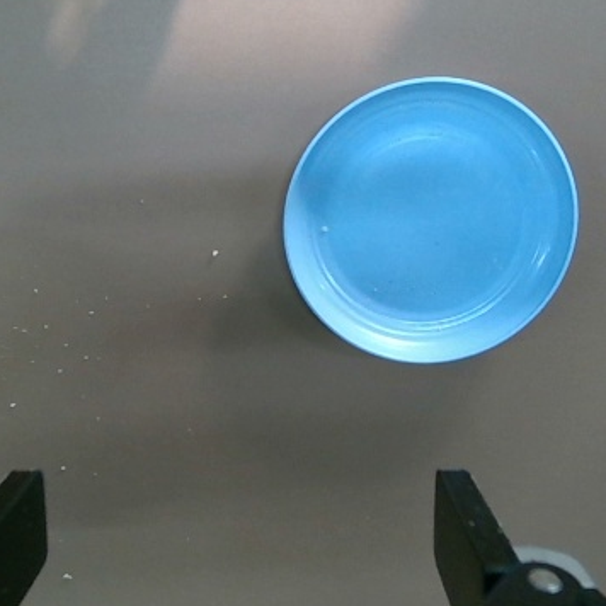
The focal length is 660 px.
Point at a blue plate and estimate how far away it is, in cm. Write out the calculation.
Location: (433, 210)
Opposite edges: (285, 220), (577, 220)
Apparent size = 577 − 285 = 292 px
True size ≈ 19.8 cm
Distance = focal length × true size / apparent size = 660 × 19.8 / 292 = 44.8 cm
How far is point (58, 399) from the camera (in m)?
0.502
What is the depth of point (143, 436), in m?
0.509
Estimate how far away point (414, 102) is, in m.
0.439
